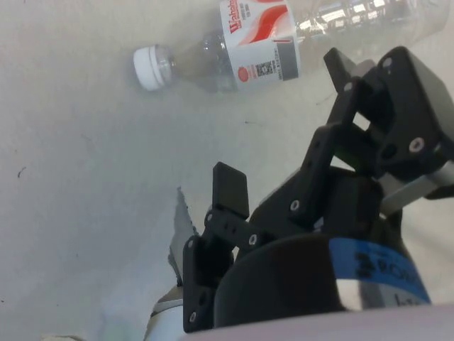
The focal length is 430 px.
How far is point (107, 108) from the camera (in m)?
0.39
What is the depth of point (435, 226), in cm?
52.4
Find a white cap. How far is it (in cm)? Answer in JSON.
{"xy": [152, 81], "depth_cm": 33.2}
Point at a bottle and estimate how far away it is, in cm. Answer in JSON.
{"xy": [251, 42], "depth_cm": 29.7}
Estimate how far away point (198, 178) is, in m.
0.45
